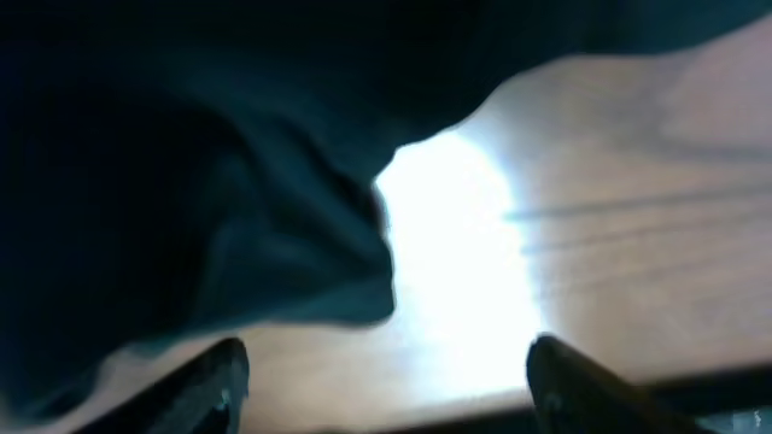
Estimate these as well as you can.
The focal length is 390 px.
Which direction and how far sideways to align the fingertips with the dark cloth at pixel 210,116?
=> 5.0 centimeters left
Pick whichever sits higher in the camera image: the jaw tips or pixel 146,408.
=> The jaw tips
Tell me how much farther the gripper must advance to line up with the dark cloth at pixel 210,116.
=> About 4.2 centimeters
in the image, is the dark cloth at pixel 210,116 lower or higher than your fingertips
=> Higher
